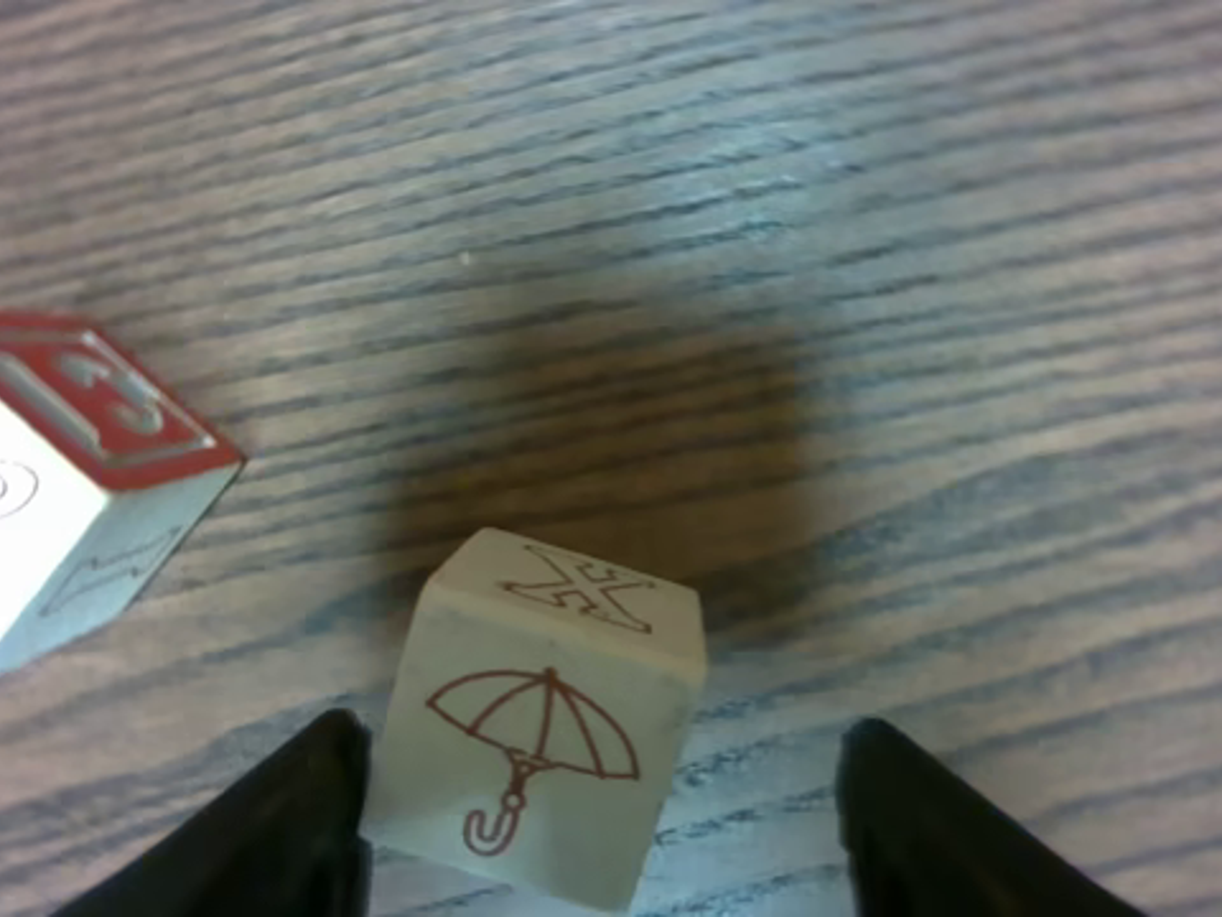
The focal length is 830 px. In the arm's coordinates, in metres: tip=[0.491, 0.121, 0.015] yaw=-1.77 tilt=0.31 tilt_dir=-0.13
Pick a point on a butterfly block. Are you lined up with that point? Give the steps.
Butterfly block: pixel (24, 472)
Going straight down, the gripper lands at: (622, 758)
Gap right in the picture: about -0.062 m
Gap up in the picture: about 0.033 m
Picture right, in the arm's axes = (cos(yaw), sin(yaw)) = (cos(-1.77), sin(-1.77)) = (-0.198, -0.980)
Picture up, in the arm's axes = (-sin(yaw), cos(yaw)) = (0.980, -0.198)
Move = gap right * picture right + gap up * picture up = -0.062 * (-0.198, -0.980) + 0.033 * (0.980, -0.198) = (0.045, 0.054) m
Target = tip + move = (0.491, 0.121) + (0.045, 0.054) = (0.536, 0.175) m
Length of the move = sqrt(0.045^2 + 0.054^2) = 0.070 m
Lined up (within 0.02 m)? 0.070 >= 0.02, so no
